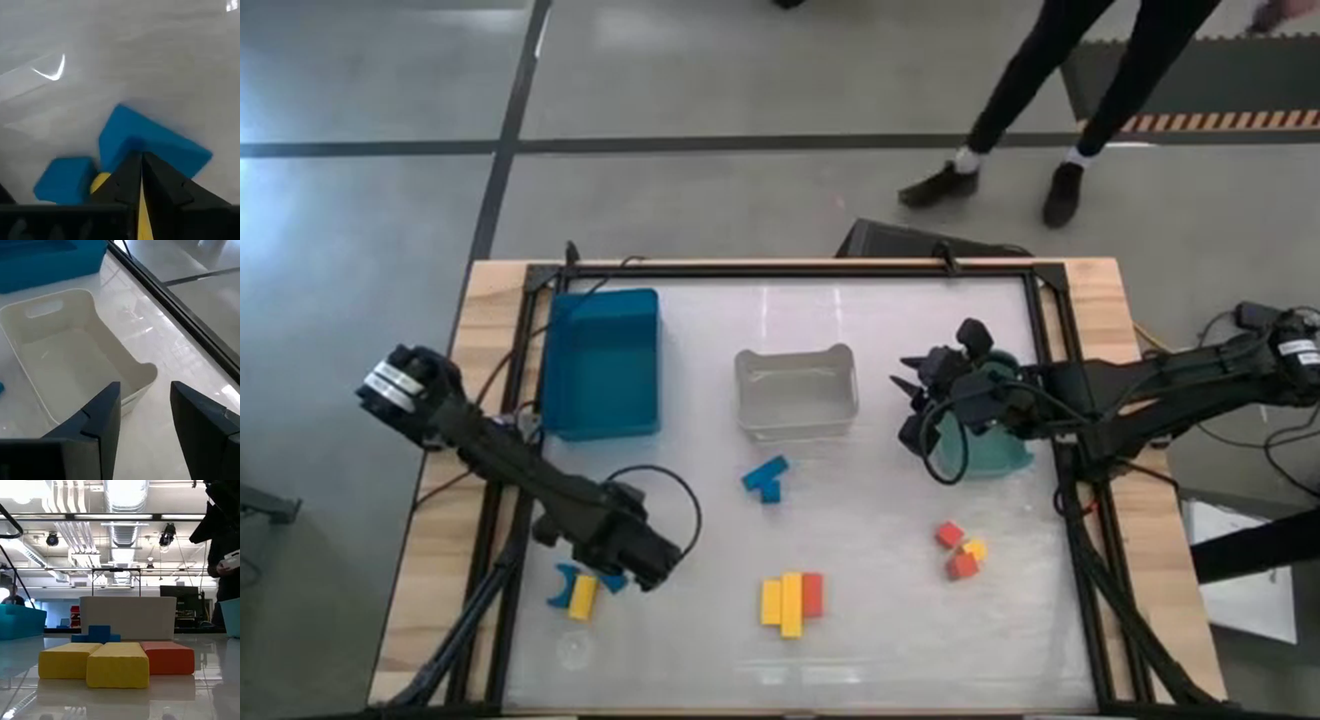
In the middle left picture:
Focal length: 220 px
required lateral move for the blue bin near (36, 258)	left
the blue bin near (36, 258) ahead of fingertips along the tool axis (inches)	13
